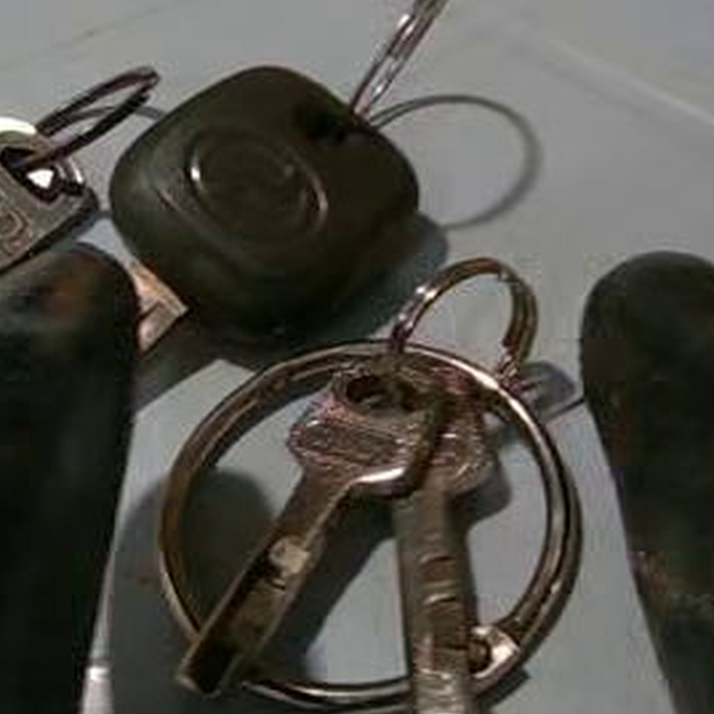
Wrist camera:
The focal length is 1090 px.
Question: Judging by the image, how wide do you think the black square fob at (262, 193) is (centimetres)?
Answer: ~3.2 cm

Question: camera to the black square fob at (262, 193) distance pls
Report lengths in centimetres.
Answer: ~12.6 cm

